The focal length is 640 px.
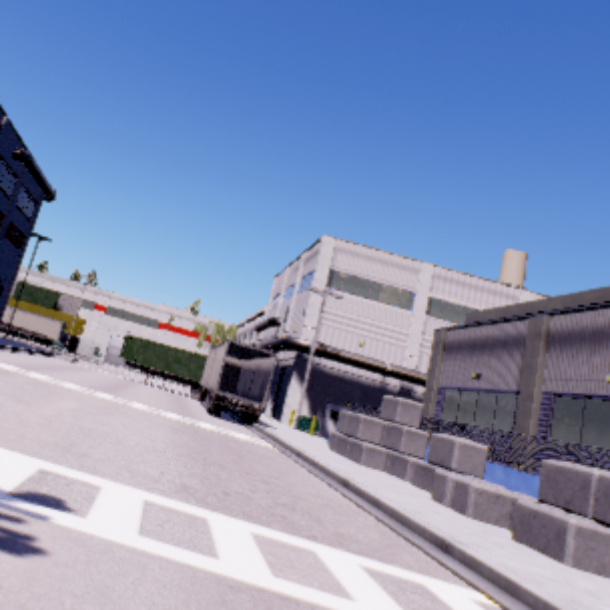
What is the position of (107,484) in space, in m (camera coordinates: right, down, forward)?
(-2.67, 2.33, 8.65)

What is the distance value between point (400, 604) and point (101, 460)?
16.4ft

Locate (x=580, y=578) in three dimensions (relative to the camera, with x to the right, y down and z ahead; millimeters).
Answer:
(4301, 4316, 12659)

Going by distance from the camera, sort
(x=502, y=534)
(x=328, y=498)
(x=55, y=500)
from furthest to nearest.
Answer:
(x=502, y=534) > (x=328, y=498) > (x=55, y=500)

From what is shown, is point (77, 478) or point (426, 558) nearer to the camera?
point (77, 478)

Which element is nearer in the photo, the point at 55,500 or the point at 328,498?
the point at 55,500

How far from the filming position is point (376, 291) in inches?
2112

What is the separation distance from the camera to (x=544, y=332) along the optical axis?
23.4m

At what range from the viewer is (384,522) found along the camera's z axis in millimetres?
13660

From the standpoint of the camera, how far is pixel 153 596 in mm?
5153

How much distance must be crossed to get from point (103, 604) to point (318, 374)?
4737 centimetres

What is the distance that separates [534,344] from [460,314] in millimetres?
31547

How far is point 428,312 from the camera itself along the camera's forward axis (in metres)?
54.4

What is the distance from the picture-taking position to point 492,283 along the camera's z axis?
182 ft

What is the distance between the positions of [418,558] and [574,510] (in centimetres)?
609

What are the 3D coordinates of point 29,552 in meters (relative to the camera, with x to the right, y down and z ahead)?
(-2.19, 1.91, 5.08)

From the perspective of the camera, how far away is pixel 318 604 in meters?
6.55

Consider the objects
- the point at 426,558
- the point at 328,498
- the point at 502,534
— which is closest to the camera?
the point at 426,558

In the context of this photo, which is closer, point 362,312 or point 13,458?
point 13,458

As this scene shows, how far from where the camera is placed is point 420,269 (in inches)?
2141

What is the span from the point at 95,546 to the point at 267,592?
1.62m

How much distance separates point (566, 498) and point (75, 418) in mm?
10878

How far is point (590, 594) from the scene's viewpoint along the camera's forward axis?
1108cm
